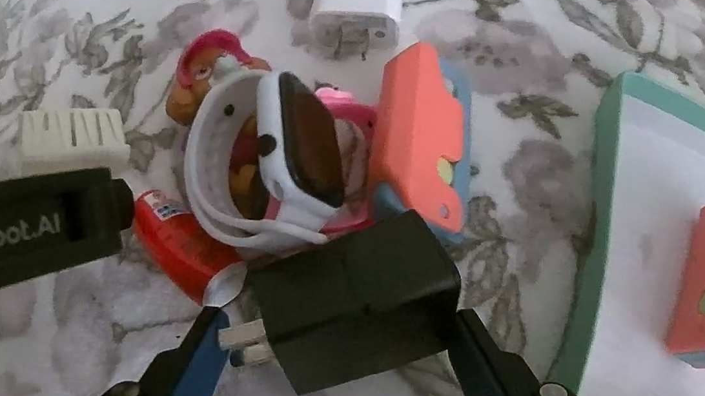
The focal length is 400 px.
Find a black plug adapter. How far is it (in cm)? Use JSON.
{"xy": [368, 302], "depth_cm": 9.4}
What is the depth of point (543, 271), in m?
0.14
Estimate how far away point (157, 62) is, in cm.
19.6
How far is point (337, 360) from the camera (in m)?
0.10
